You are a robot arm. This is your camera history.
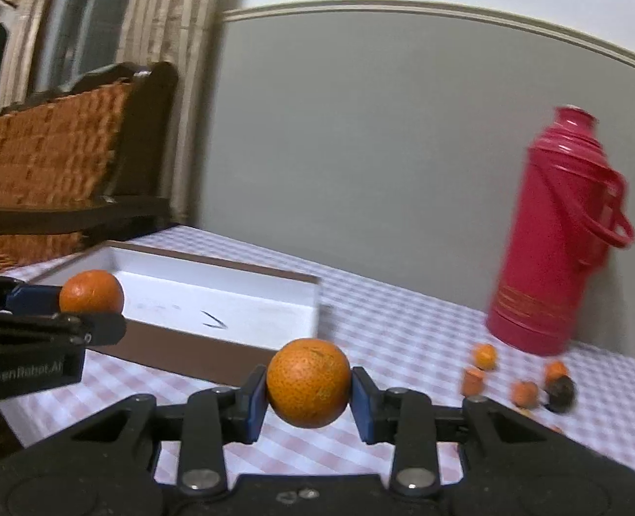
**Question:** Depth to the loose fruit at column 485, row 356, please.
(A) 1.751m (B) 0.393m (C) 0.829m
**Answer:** (B)

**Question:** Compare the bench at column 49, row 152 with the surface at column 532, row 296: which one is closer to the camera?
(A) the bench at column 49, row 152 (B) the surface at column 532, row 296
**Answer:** (B)

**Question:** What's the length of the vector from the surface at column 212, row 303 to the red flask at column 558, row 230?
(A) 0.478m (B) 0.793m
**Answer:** (A)

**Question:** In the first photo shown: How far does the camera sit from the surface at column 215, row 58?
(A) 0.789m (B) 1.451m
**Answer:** (A)

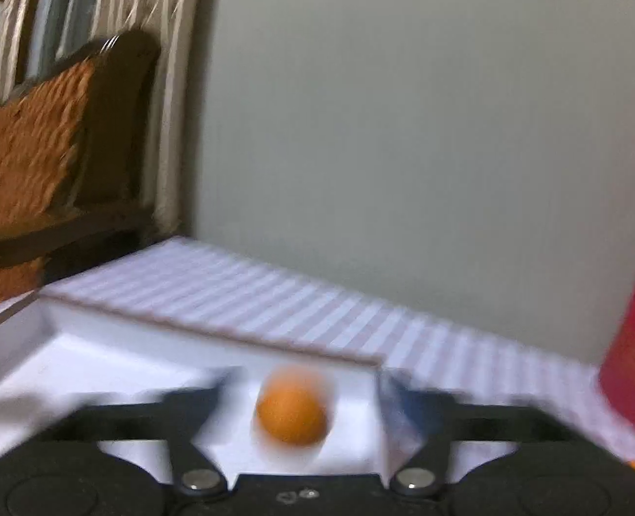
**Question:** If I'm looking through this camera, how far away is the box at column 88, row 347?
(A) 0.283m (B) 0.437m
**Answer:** (A)

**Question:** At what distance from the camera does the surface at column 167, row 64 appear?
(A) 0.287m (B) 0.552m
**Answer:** (B)

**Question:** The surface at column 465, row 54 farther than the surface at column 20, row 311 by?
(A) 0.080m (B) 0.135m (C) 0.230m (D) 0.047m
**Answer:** (B)

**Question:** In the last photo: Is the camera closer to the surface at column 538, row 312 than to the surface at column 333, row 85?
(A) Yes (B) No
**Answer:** (A)

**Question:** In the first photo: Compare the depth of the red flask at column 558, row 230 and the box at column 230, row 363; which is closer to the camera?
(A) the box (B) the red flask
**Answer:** (A)

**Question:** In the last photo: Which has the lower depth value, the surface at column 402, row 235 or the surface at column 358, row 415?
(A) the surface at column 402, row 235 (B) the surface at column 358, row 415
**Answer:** (B)

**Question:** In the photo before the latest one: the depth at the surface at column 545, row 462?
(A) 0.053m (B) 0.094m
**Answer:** (A)

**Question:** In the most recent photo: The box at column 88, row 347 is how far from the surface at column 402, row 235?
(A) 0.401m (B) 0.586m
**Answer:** (A)

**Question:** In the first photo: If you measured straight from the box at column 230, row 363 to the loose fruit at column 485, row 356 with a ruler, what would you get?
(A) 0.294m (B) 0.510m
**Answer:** (A)

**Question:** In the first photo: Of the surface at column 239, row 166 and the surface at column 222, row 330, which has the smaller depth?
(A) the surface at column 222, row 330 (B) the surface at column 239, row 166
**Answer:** (A)

